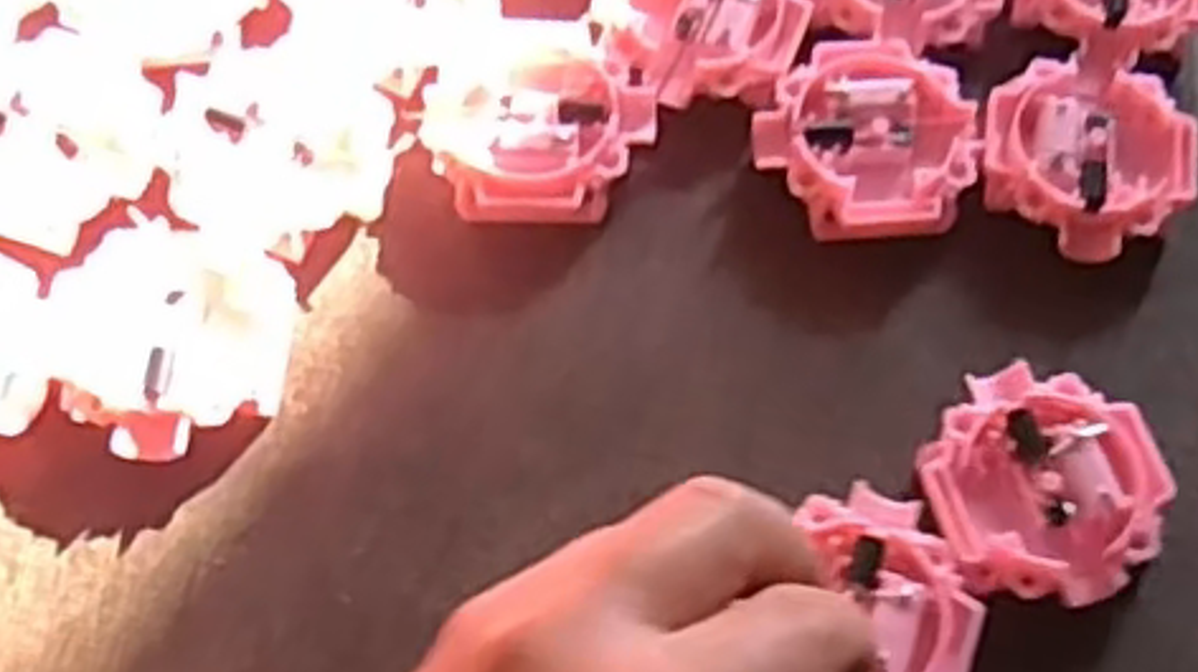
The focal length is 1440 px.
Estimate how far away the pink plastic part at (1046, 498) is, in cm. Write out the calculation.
Edges: (917, 480), (1175, 480)
Physical size ≈ 5.9 cm
Apparent size = 1175 - 917 = 258 px
Distance from the camera = focal length · physical size / apparent size = 1440 · 5.9 / 258 = 32.9 cm
